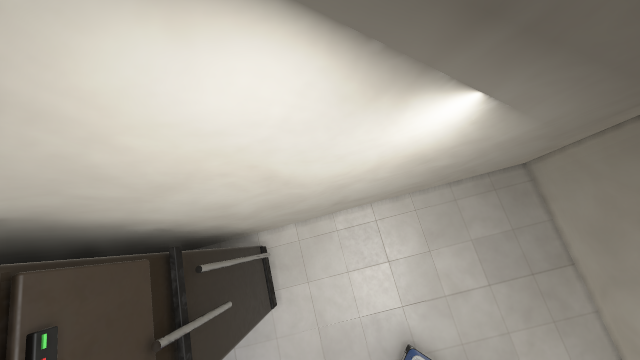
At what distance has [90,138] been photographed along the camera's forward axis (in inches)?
16.70

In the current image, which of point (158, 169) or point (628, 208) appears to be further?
point (628, 208)

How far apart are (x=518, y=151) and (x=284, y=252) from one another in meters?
2.09

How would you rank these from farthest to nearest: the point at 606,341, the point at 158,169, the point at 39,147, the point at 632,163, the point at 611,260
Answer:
the point at 606,341 → the point at 611,260 → the point at 632,163 → the point at 158,169 → the point at 39,147

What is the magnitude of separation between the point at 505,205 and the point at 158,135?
9.304 feet

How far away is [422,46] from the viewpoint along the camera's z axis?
0.41 m

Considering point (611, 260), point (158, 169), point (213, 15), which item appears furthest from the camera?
point (611, 260)

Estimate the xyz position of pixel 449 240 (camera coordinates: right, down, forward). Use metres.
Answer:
(1.233, 0.576, 2.316)

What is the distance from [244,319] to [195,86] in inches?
67.01

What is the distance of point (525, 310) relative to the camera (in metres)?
2.13

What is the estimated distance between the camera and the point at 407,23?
35.4cm

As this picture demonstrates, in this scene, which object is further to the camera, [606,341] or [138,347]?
[606,341]

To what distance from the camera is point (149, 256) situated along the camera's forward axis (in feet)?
3.27

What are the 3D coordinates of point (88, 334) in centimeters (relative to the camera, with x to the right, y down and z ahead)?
(-64.2, 42.9, 67.4)

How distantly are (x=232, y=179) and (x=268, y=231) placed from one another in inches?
70.39

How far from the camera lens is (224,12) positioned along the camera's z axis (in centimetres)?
27.4

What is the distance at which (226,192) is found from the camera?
91.8 centimetres

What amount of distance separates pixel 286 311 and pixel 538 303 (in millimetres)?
2243

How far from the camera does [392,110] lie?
0.61 m

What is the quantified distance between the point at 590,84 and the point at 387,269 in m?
1.93

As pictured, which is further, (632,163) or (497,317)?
(497,317)

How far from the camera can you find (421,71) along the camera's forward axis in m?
0.48

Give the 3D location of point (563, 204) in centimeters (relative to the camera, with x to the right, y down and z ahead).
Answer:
(213.6, 21.5, 213.3)
